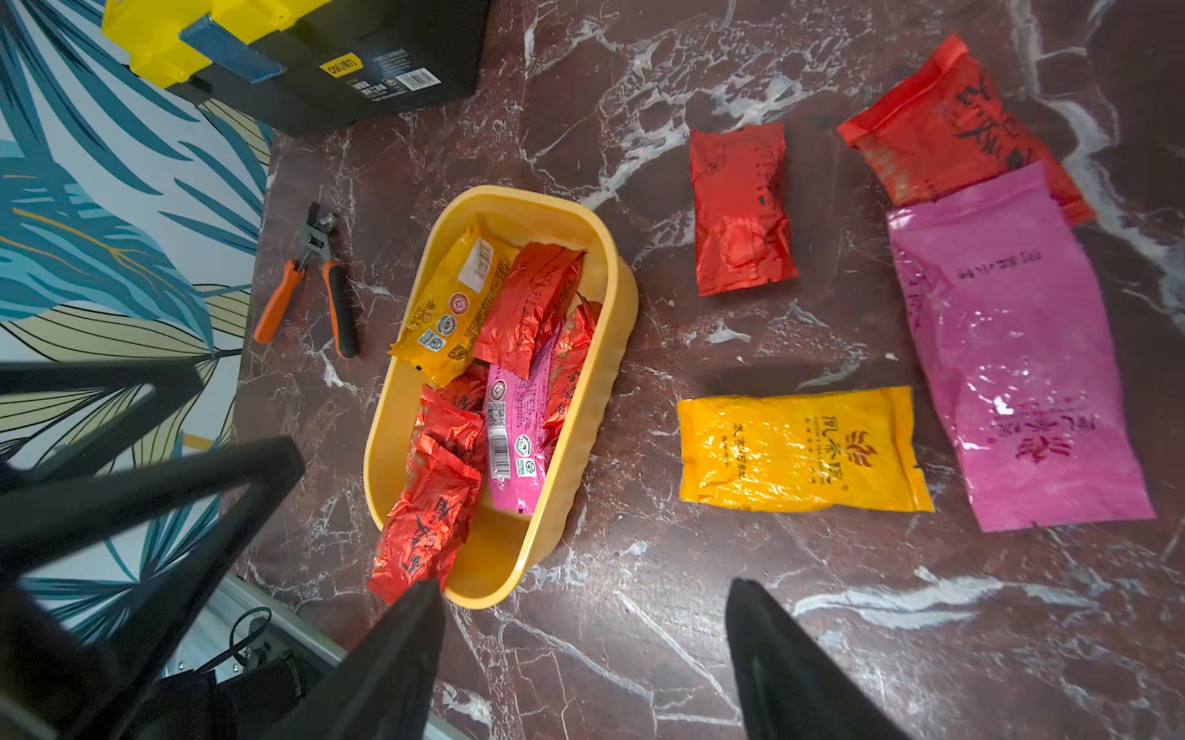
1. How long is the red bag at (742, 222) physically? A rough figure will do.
Somewhere around 9 centimetres.
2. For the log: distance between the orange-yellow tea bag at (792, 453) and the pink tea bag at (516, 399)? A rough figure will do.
Around 17 centimetres, point to point.
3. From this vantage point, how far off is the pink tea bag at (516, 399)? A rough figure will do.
That's 29 centimetres.
